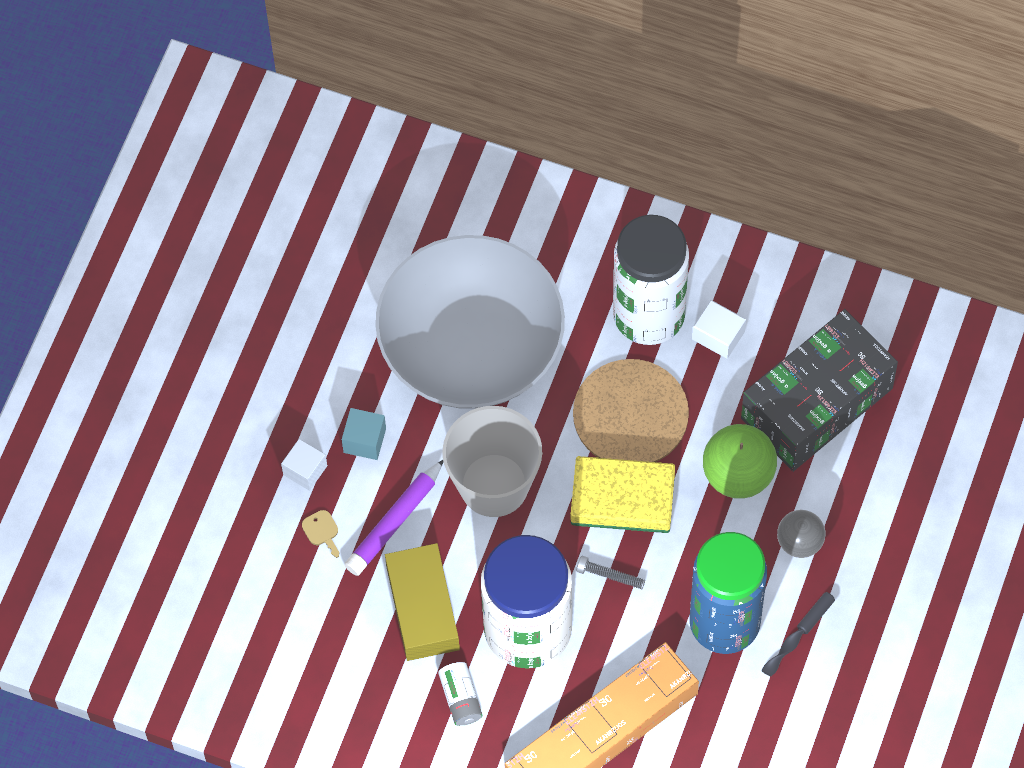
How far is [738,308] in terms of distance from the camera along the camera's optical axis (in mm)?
3504

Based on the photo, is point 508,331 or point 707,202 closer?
point 508,331

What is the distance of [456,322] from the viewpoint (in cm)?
349.8

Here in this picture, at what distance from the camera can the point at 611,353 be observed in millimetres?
3488

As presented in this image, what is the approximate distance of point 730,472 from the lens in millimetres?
3381

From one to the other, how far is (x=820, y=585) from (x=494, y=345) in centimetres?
37.3

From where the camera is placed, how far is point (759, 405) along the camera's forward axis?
11.143 feet

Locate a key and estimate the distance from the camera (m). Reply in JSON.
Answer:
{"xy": [321, 530], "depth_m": 3.421}

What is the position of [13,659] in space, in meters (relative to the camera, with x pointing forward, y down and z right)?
(3.381, 0.244, -0.441)

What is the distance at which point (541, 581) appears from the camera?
325.2 cm

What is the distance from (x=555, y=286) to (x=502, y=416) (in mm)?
143

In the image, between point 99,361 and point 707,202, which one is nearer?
point 99,361

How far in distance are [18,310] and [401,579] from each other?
1.18 m

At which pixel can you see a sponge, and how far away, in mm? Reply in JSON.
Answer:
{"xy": [622, 494], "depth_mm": 3405}

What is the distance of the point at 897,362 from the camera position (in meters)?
3.41

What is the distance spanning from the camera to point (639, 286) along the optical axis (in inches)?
132.75

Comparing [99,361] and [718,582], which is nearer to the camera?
[718,582]

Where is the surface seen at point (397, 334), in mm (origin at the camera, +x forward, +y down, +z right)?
(3473, -45, -104)

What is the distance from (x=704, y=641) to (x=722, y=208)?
780 millimetres
